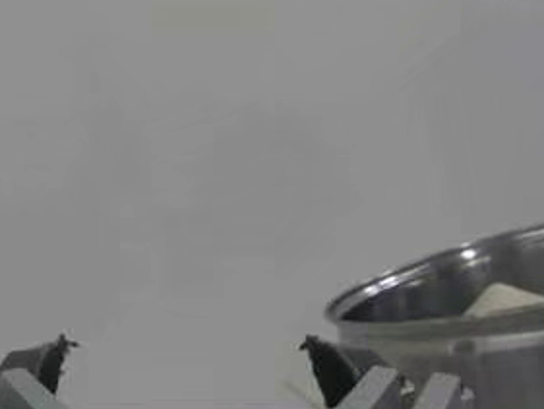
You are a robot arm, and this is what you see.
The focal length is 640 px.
[INFO] closer to camera (the spot at pixel column 506, row 396 vs the spot at pixel column 80, row 330): The spot at pixel column 506, row 396.
[INFO] camera-to-spot at pixel column 122, row 369 distance: 21.5 inches.
[INFO] camera range to the spot at pixel column 272, row 216: 21.8 inches.
[INFO] depth of the spot at pixel column 268, row 134: 21.6 inches.
[INFO] the spot at pixel column 423, row 241 distance from lens: 22.3 inches.
